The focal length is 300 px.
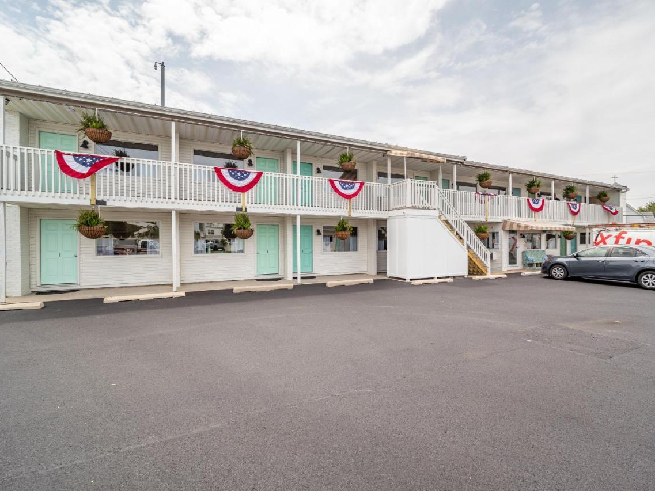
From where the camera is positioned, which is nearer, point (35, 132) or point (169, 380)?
point (169, 380)

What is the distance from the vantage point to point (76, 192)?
8739 mm

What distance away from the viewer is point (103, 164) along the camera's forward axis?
8609 millimetres

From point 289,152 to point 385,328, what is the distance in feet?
29.6

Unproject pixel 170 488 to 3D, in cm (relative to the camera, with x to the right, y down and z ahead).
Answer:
(-99, 154, 194)

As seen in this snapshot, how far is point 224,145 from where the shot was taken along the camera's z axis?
1178cm

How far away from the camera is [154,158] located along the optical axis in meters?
11.1

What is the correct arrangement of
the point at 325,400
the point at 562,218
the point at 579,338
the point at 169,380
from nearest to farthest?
the point at 325,400, the point at 169,380, the point at 579,338, the point at 562,218

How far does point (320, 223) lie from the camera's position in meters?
13.1

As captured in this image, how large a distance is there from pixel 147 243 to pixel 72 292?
8.30 ft

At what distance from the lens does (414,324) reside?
5.79 meters

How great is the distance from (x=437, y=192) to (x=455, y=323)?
25.8 ft

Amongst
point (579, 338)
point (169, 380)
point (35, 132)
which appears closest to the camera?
point (169, 380)

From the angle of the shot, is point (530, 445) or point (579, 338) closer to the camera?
point (530, 445)

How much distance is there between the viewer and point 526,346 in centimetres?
445

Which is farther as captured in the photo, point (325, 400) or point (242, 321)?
point (242, 321)

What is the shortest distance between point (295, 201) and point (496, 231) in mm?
11452

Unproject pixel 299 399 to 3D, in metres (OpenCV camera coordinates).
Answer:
(-0.28, 1.59, 3.09)

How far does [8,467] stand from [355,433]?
248 centimetres

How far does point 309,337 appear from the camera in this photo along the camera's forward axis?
5176 mm

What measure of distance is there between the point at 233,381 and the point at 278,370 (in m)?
0.56

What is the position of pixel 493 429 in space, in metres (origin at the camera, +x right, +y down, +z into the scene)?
(1.42, 1.56, 2.46)

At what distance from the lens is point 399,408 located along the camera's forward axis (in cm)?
285
